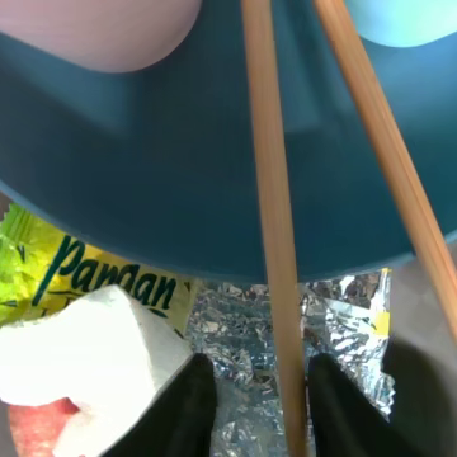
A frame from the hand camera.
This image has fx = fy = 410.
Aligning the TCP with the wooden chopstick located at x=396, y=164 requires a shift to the right.
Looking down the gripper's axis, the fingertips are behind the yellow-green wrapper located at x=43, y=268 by 3.9 centimeters.
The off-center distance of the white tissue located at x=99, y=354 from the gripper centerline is 4.5 centimeters left.
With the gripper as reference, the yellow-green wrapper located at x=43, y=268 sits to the left.
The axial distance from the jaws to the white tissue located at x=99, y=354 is 2.0 centimeters.
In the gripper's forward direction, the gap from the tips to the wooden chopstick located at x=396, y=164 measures 1.9 centimeters.
